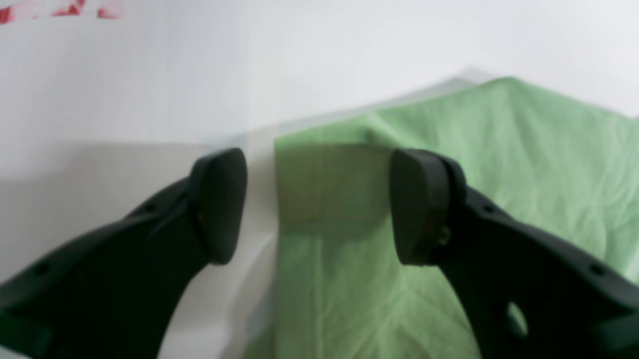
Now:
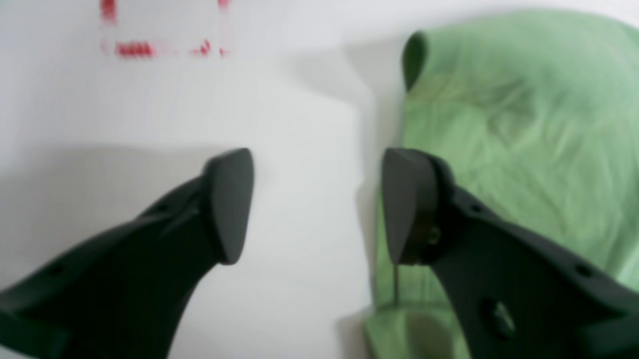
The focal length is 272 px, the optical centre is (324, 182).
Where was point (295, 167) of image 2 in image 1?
hidden
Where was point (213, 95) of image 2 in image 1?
[82, 62]
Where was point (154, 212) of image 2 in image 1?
on the gripper
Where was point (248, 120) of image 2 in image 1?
[141, 108]
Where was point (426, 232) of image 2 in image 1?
on the gripper
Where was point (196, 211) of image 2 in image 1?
on the gripper
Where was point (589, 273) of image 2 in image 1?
on the gripper
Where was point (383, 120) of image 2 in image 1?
[347, 125]
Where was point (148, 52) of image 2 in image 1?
out of view
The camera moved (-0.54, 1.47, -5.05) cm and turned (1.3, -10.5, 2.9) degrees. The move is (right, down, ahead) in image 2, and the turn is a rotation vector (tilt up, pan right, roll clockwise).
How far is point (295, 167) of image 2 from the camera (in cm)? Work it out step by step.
Match in image 1: hidden, so can't triangulate
Estimated depth ≈ 16.8 cm
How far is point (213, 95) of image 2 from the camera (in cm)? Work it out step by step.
Match in image 1: (82, 62)
Lens distortion: small
Corrected for the turn = (82, 62) rotated by (-1.3, 10.5, -2.9) degrees = (156, 94)
Parallax in x = 156 - 213 = -57 px
Pixels from centre = 156 - 324 = -168 px
Depth = (focal length * move right - pixels from centre * move ahead) / parallax = (272 * (-0.54) - (-168) * (-5.05)) / (-57) = (-146.88 - 848.4) / (-57) = -995.28 / (-57) = 17.5 cm
